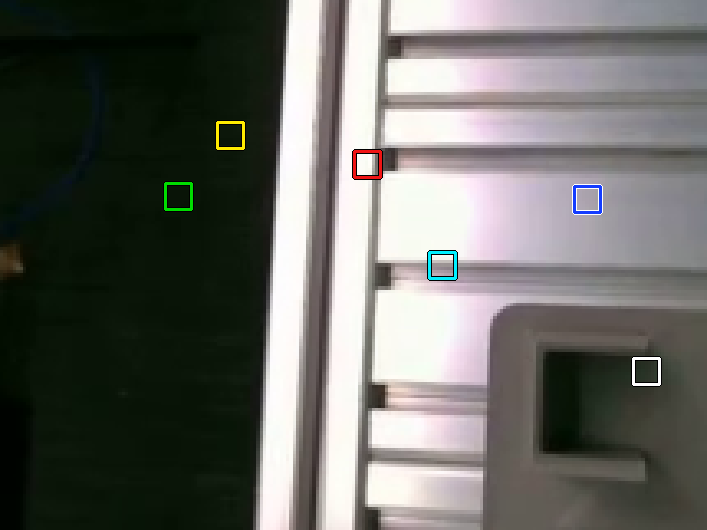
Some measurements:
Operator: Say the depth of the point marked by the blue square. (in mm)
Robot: Approx. 281 mm.
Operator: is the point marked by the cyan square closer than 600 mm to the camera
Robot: Yes.
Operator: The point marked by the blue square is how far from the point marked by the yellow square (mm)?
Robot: Approx. 999 mm.
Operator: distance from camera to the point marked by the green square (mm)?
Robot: Approx. 1247 mm.
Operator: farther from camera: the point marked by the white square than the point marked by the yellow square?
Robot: No.
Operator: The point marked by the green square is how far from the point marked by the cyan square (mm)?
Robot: Approx. 996 mm.
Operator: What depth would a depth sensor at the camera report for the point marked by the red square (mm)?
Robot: Approx. 293 mm.
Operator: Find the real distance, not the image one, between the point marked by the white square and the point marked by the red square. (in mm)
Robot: Approx. 110 mm.
